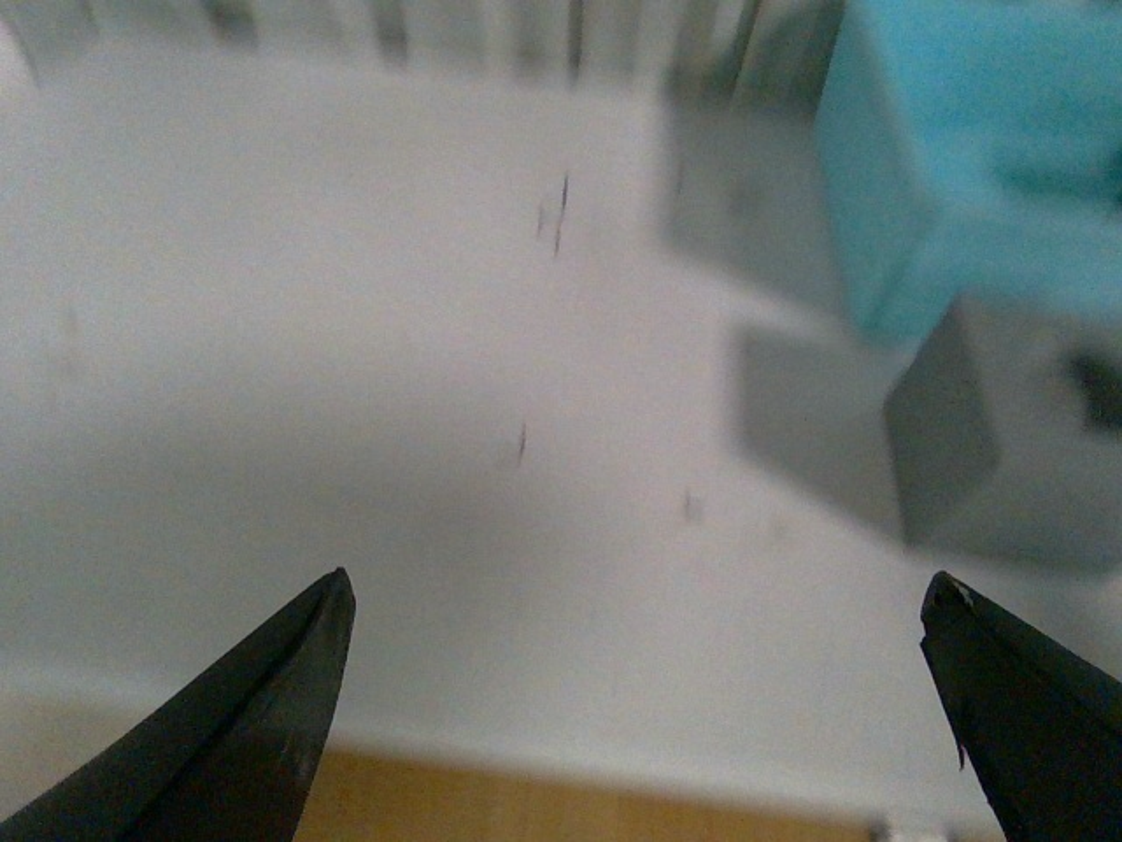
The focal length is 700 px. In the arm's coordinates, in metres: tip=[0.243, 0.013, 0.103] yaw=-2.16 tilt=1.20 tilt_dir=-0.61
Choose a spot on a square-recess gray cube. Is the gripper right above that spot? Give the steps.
Square-recess gray cube: at (1003, 416)
Where the gripper would land: (545, 819)
Offset right in the image ~ 0.171 m
Offset up in the image ~ 0.126 m
Image right, in the arm's axes = (cos(yaw), sin(yaw)) = (cos(-2.16), sin(-2.16)) = (-0.556, -0.831)
Image up, in the arm's axes = (-sin(yaw), cos(yaw)) = (0.831, -0.556)
Move = offset right * image right + offset up * image up = 0.171 * (-0.556, -0.831) + 0.126 * (0.831, -0.556) = (0.010, -0.212) m
Goal = tip + move = (0.243, 0.013) + (0.010, -0.212) = (0.253, -0.199) m
Distance to move = sqrt(0.010**2 + (-0.212)**2) = 0.212 m
Lined up (within 0.02 m)? 0.212 >= 0.02, so no
